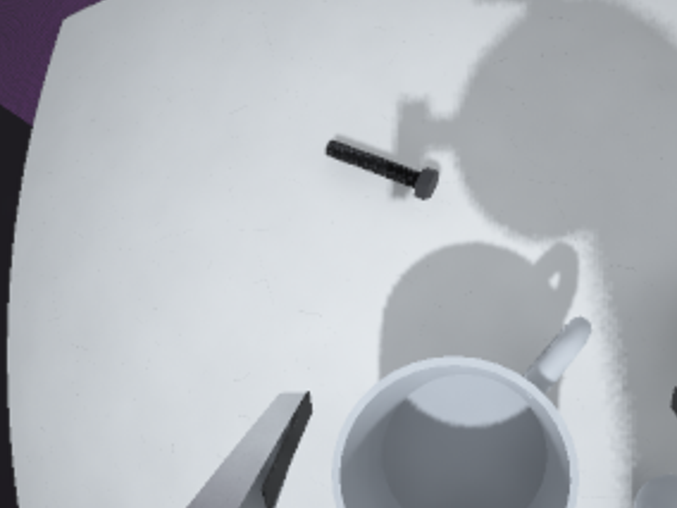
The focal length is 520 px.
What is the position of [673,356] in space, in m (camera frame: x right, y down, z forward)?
(0.162, 0.050, 0.212)

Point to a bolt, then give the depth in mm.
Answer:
(384, 168), 269 mm

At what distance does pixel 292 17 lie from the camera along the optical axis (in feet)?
1.098

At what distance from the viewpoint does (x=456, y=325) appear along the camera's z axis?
24.8cm

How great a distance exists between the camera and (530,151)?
0.860 feet

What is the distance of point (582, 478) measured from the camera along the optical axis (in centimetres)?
21.0

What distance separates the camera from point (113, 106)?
361 millimetres

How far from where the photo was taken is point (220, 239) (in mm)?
300

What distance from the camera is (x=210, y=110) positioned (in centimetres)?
32.9

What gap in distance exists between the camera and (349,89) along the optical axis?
0.304 meters

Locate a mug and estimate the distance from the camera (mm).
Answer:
[461, 471], 225 mm
